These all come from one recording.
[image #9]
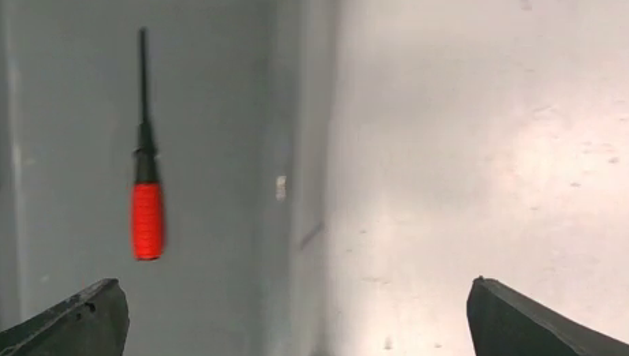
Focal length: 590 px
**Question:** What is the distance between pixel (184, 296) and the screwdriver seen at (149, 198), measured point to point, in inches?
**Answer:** 3.3 inches

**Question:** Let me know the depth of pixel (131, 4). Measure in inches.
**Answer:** 17.0 inches

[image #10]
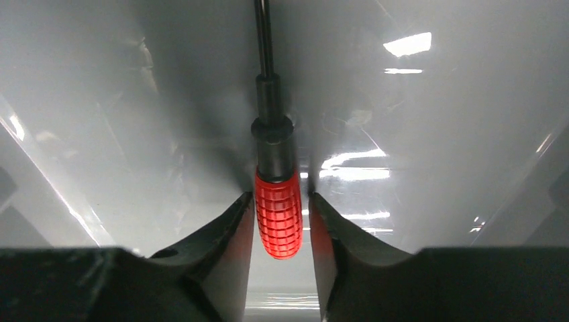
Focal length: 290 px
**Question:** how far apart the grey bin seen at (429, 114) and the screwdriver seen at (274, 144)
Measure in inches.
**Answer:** 2.7 inches

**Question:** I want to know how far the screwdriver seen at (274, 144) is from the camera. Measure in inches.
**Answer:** 4.5 inches

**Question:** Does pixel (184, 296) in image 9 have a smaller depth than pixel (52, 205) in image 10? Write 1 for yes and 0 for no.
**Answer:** 0

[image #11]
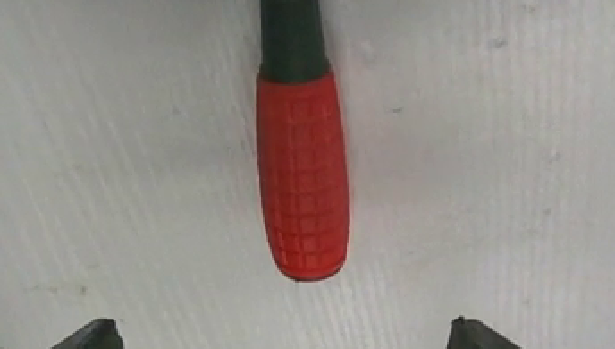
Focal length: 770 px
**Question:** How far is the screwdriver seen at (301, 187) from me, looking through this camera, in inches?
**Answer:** 7.7 inches

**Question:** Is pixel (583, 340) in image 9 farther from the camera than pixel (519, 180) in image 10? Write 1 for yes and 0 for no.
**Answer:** 0

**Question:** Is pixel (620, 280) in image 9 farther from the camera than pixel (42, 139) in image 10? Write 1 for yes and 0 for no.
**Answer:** 1

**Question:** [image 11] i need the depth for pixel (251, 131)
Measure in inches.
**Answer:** 8.1 inches

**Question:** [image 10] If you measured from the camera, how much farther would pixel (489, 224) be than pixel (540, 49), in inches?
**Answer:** 2.7 inches

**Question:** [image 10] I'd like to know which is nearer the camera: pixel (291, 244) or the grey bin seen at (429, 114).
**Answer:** the grey bin seen at (429, 114)

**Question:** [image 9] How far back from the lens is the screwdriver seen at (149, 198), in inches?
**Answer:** 16.8 inches

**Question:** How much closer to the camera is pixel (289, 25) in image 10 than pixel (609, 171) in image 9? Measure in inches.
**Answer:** 11.2 inches

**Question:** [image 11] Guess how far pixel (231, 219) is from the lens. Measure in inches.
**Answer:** 8.7 inches

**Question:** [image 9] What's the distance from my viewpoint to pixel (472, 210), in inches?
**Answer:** 15.9 inches

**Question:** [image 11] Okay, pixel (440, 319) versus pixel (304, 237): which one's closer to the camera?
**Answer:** pixel (304, 237)

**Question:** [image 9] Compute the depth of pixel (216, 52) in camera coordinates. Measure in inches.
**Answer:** 16.6 inches

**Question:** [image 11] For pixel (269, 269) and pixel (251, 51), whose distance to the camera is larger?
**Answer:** pixel (269, 269)

